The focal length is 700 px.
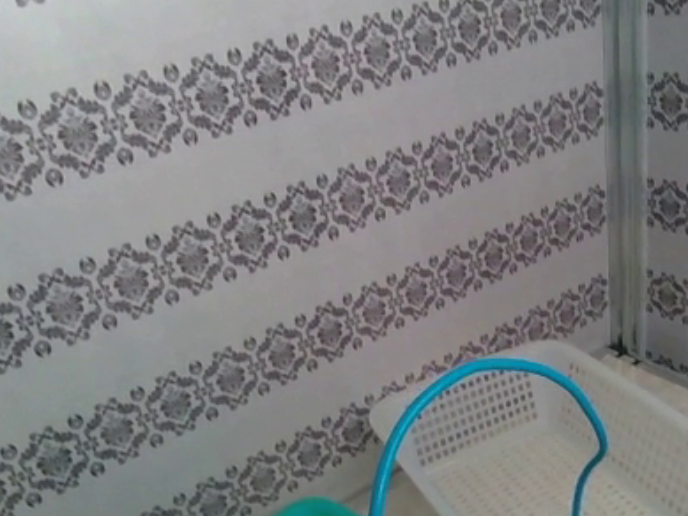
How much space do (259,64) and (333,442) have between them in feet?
1.375

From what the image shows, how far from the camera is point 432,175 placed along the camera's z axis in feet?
2.546

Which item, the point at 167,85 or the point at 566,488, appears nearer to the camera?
the point at 167,85

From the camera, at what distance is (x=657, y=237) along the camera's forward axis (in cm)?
92.4

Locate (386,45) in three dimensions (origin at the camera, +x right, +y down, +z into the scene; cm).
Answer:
(4.3, -21.1, 70.8)

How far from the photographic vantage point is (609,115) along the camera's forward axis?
0.895 meters

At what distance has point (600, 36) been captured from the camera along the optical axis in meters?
0.856

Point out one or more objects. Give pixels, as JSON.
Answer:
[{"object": "thin blue cable", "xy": [600, 437]}]

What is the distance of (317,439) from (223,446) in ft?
0.374

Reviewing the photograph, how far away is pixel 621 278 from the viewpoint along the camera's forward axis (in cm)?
97.2

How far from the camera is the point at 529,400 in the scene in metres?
0.832

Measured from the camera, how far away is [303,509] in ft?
2.117

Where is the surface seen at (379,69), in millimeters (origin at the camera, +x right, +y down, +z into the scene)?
(36, -187, 711)

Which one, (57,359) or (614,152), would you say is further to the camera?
(614,152)

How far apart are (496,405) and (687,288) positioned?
32.0 centimetres

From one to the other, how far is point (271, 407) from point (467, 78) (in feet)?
1.358

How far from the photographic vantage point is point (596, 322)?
992 mm

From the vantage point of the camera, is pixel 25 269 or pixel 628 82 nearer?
pixel 25 269
